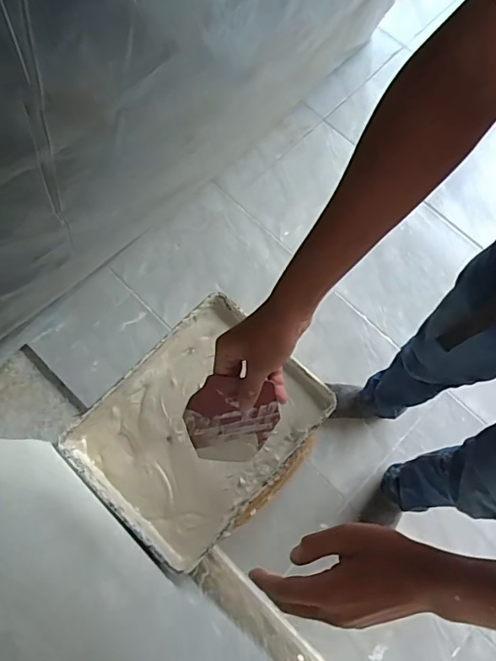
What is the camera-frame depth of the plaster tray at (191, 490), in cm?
76.0
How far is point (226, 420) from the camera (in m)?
0.50
